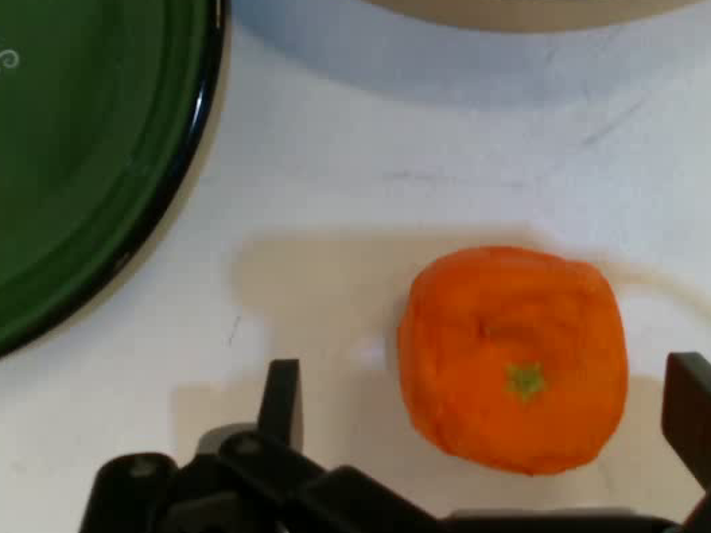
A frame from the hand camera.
### What gripper opening do I need for the orange seen at (515, 357)? Reply in plain English.
5.7cm or so.

### At what distance from the camera does the orange seen at (515, 357) appear? Reply in plain English.
That's 19.9cm.

